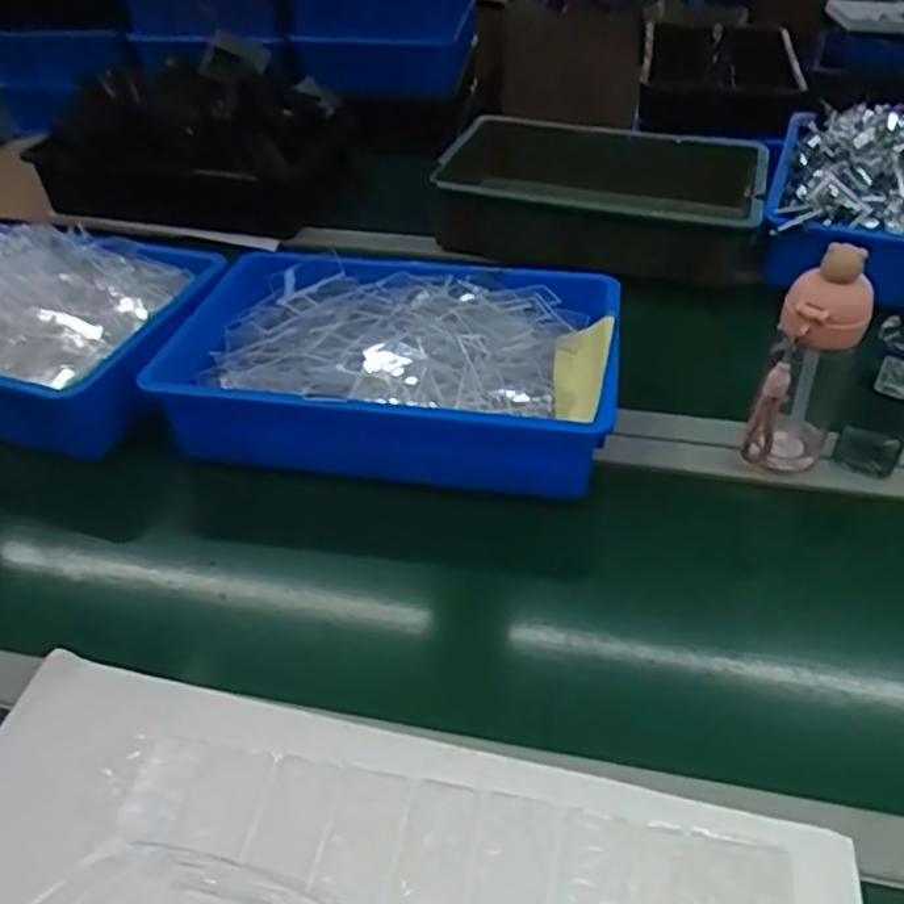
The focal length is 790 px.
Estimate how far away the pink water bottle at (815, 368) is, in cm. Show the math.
Edge pixels: (849, 242), (767, 470)
Physical size ≈ 19.8 cm
Size in the image = √((849 - 767)² + (470 - 242)²) = 242 px
Distance from the camera = focal length · physical size / size in the image = 790 · 19.8 / 242 = 64.6 cm
